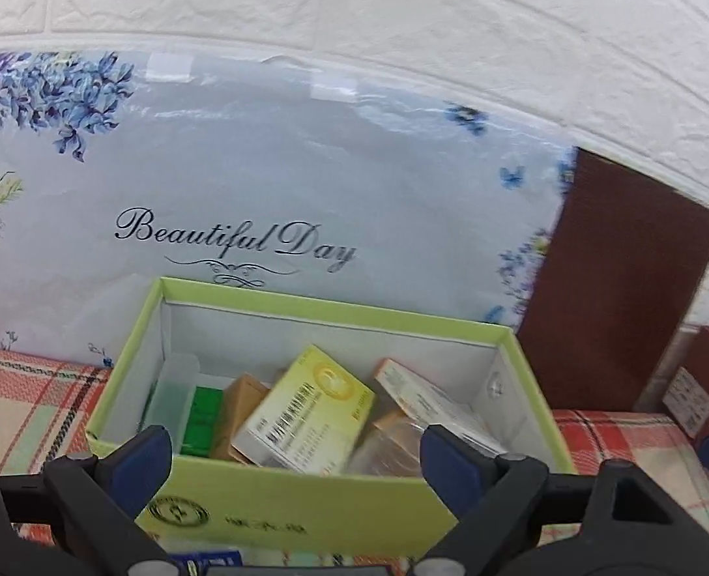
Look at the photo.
### Quick one: depth of the point at (659, 33) (cm)? Tell me briefly.
That's 30.8 cm.

### How far is the point at (42, 263) from where the picture was taken (cm)? Tell me briefly.
Roughly 32.1 cm from the viewpoint.

### What depth would a depth sensor at the camera report for the point at (419, 153) (cm)? Tell me briefly.
The camera is 32.1 cm from the point at (419, 153).

### For this image, determine the depth of the point at (213, 202). In cm, please. Tell me briefly.
Around 32.0 cm.

### In the actual world, the point at (213, 202) is how far from the point at (256, 130) (cm)? Tell me briefly.
Somewhere around 5.9 cm.

### Tell me the distance from the viewpoint to the point at (546, 344). In cm, please. Tell me briefly.
Roughly 41.9 cm.

### At what distance from the camera does the point at (306, 67) appear (cm)? Tell me briefly.
Its depth is about 30.1 cm.

### Find the distance between the point at (256, 130) and the camera. In cm, please. Tell me briefly.
That's 30.0 cm.

